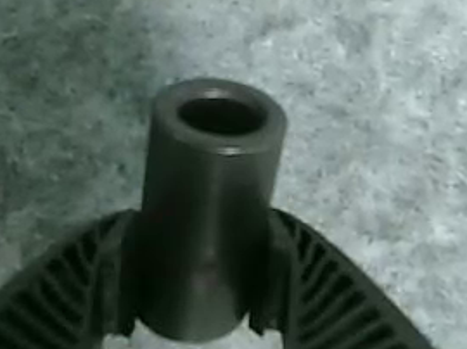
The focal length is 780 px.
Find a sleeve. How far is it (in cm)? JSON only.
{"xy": [211, 190], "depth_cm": 10.7}
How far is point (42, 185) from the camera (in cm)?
14.7
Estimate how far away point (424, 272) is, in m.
0.158
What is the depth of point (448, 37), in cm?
17.1
